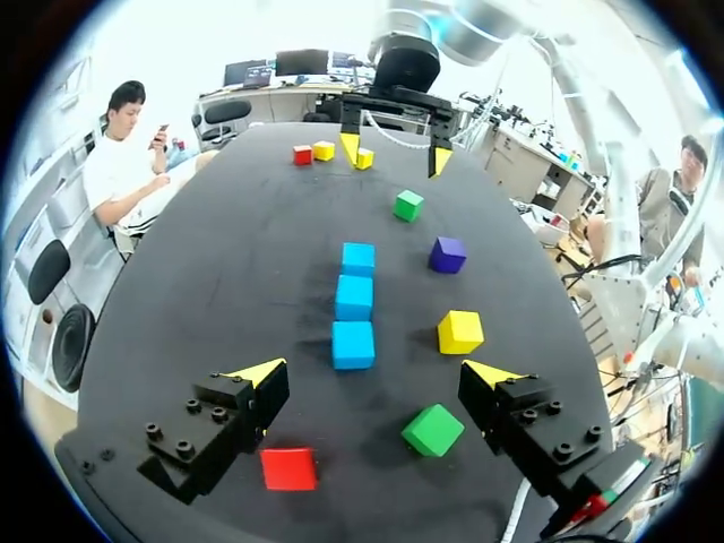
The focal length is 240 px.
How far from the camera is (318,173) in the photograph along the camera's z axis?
15.30 inches

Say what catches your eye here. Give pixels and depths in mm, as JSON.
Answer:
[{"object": "red cube", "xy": [290, 468], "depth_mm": 107}]

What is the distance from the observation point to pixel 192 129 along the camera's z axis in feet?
4.637

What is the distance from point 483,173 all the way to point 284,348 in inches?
24.00

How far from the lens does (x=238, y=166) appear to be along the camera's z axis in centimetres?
38.1

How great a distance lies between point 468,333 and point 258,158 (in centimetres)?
48.6

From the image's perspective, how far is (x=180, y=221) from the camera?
0.871ft

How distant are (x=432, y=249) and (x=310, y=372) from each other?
19.7 cm

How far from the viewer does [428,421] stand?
14.2 centimetres

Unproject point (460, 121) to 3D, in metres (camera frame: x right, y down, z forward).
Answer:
(0.994, -1.762, 2.149)

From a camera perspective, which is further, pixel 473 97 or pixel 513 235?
pixel 473 97

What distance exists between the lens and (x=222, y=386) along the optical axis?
6.2 cm

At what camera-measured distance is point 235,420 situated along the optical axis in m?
0.055

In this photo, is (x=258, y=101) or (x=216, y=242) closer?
(x=216, y=242)

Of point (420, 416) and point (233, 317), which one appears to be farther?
point (233, 317)

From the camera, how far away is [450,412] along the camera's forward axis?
0.572 feet

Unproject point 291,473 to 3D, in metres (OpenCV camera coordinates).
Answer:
(-0.051, 0.123, 0.105)

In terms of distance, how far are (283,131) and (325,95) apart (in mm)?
1913
